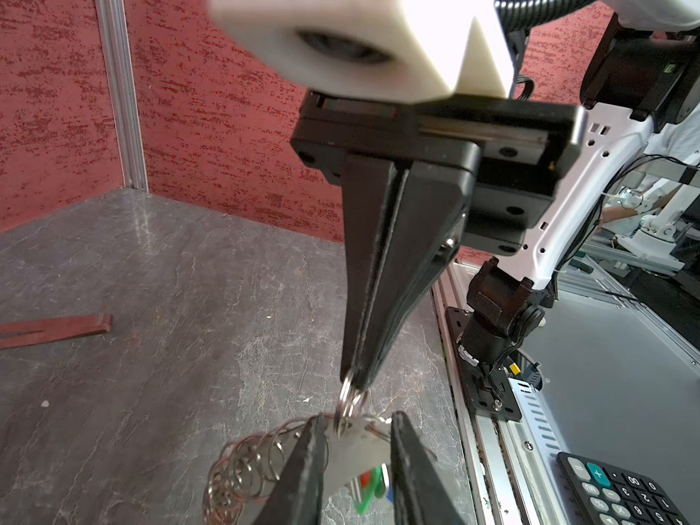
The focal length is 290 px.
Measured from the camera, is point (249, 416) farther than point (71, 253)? nope
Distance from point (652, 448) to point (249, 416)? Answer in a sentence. The 3D distance between point (249, 416) and point (652, 448) comes to 20.6 inches.
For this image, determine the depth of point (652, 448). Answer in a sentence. In this image, the depth of point (652, 448) is roughly 15.2 inches.
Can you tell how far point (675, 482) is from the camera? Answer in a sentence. The depth of point (675, 482) is 13.9 inches.
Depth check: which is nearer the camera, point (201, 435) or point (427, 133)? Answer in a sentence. Checking point (201, 435) against point (427, 133), the one with less depth is point (427, 133).
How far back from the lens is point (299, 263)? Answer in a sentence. The picture puts point (299, 263) at a depth of 22.7 inches.
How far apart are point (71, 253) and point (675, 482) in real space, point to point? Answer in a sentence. From point (71, 253) to point (675, 482) it is 34.4 inches.
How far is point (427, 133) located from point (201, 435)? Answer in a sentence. Taking depth into account, point (427, 133) and point (201, 435) are 12.8 inches apart.
